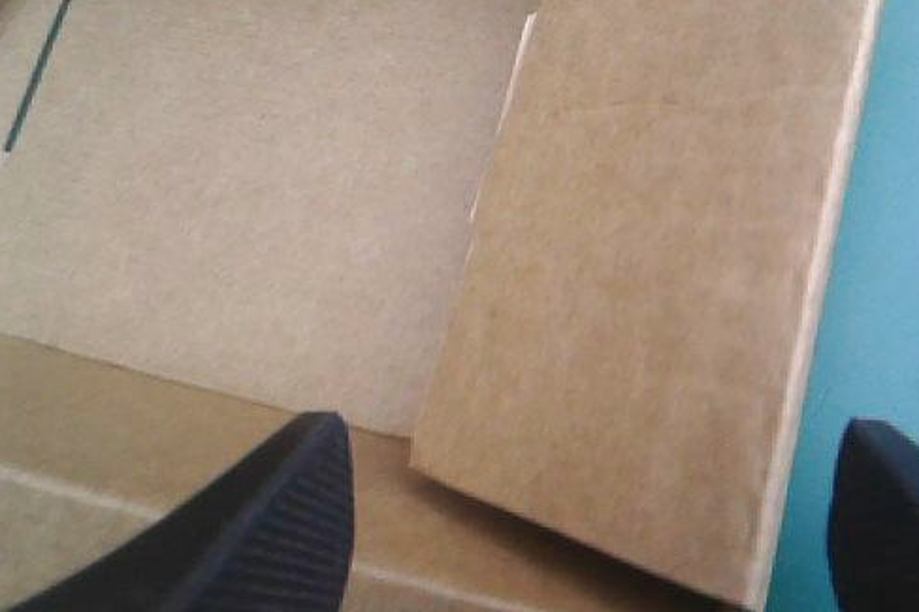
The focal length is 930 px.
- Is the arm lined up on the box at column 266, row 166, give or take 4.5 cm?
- nope
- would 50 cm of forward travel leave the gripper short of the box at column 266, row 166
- nope
